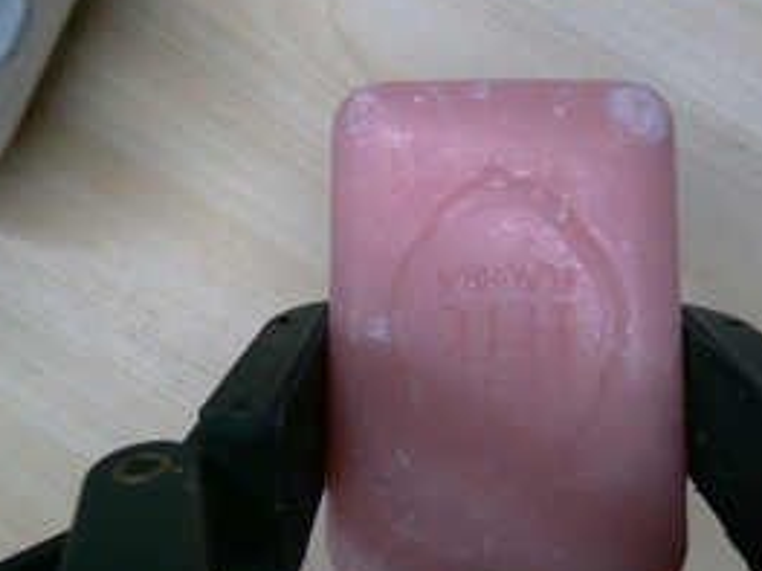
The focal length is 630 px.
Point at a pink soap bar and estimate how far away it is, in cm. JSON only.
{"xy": [505, 372], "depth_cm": 8.6}
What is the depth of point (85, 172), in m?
0.17
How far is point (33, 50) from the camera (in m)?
0.14
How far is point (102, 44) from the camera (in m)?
0.17
